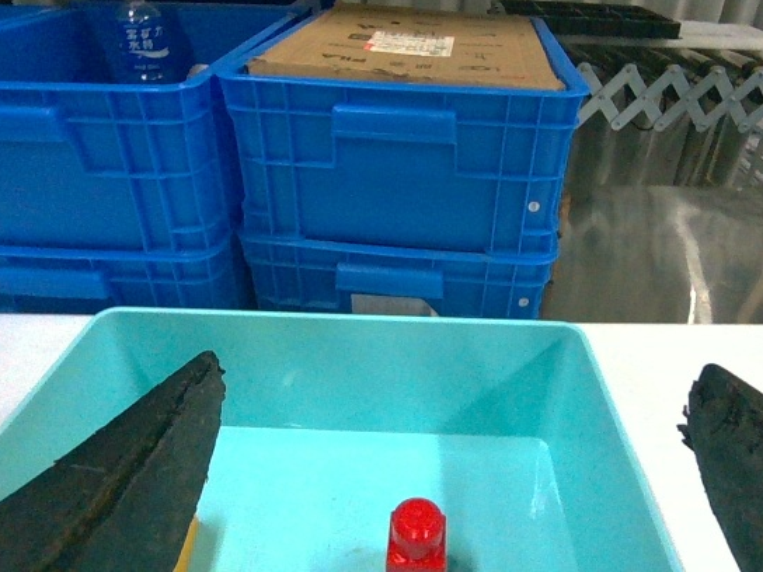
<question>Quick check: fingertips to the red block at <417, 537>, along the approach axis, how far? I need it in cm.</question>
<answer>9.0 cm</answer>
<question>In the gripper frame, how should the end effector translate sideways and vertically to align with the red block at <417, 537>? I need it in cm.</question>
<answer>0.4 cm to the left and 19.1 cm down</answer>
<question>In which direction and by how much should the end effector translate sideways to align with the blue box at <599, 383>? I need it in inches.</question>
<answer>3.9 in to the right</answer>
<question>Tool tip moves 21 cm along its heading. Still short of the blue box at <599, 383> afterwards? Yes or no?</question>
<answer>No</answer>
